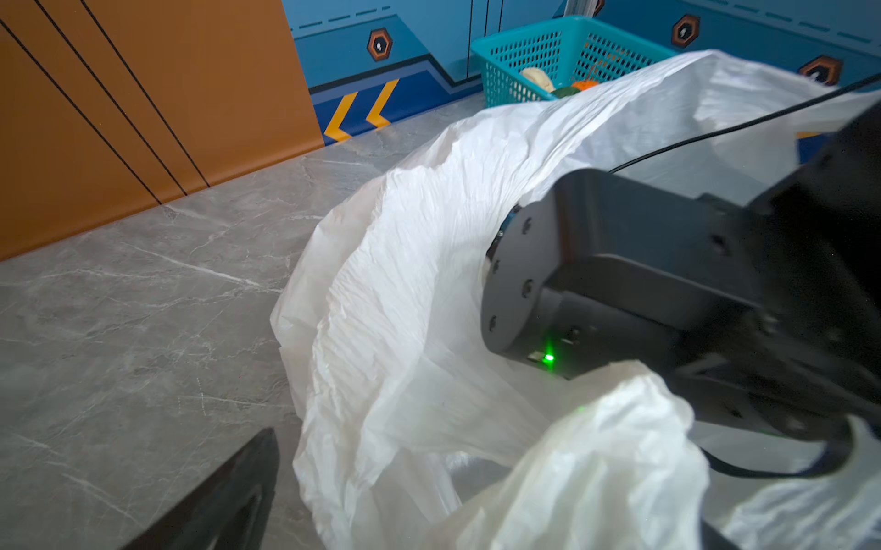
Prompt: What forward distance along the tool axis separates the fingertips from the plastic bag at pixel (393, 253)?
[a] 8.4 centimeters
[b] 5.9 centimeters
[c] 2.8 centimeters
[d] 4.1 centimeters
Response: a

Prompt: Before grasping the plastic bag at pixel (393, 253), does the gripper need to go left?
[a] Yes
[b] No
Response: a

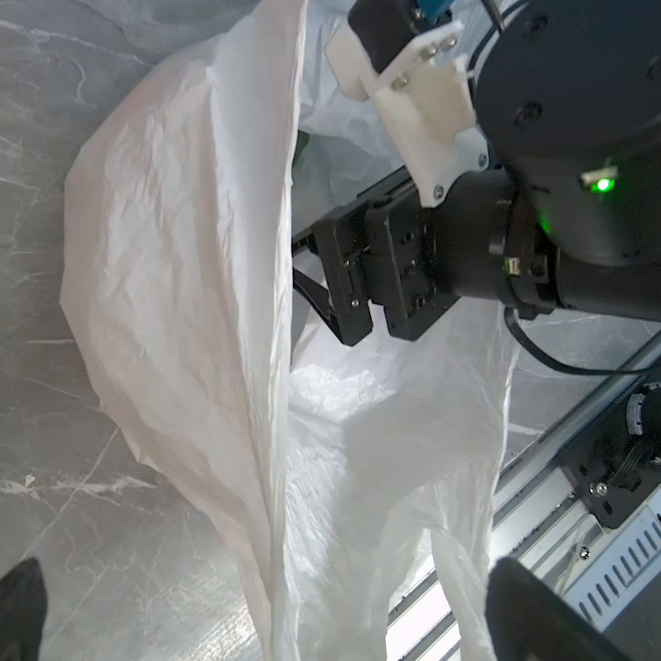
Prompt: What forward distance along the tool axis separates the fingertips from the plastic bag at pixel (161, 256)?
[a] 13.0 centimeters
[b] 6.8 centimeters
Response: a

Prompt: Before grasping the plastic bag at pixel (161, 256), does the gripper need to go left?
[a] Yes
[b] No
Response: a

